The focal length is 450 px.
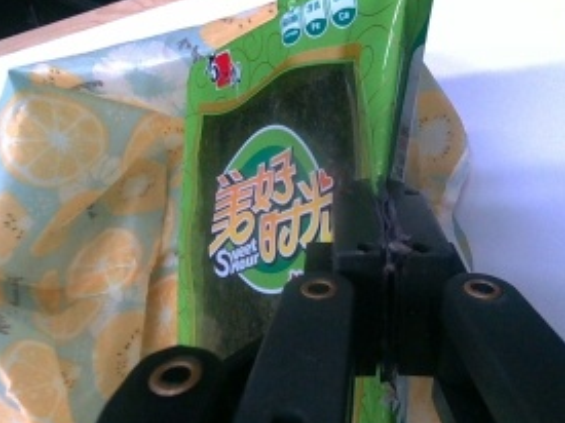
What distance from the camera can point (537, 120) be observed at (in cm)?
21.7

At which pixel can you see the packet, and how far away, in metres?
(274, 159), 0.146 metres

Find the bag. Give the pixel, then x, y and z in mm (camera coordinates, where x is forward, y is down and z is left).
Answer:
(60, 208), at (240, -2, 112)

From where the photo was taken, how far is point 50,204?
0.767 feet

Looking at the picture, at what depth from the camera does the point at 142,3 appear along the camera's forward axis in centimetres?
49.0

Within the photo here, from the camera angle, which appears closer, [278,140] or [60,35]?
[278,140]

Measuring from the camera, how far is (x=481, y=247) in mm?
208

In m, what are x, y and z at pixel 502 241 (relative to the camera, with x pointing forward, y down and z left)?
(0.205, 0.014, -0.106)

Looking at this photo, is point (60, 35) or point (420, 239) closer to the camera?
point (420, 239)

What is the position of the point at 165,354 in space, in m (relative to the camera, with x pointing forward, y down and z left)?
(0.063, 0.019, 0.016)

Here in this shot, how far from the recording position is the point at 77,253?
0.279 metres

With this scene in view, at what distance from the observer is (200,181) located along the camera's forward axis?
18.1 cm

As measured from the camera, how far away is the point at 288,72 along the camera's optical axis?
13.9 cm

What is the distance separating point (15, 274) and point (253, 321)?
158mm

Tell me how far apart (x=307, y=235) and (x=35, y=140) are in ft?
0.530

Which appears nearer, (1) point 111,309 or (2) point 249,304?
(2) point 249,304

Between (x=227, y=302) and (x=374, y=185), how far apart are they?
0.082 metres

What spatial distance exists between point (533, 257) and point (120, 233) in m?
0.227

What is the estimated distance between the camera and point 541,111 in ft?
0.712
